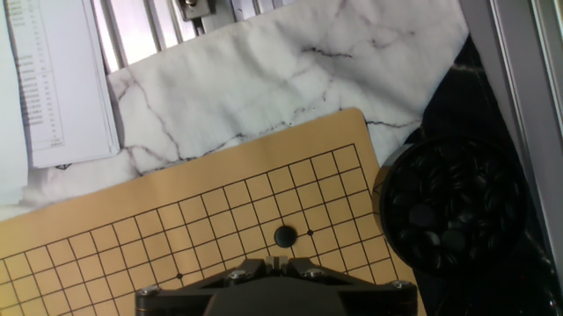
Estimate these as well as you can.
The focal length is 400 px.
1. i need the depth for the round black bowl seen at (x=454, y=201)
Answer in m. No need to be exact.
Roughly 0.35 meters.
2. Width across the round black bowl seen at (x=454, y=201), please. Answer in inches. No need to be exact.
Roughly 5 inches.
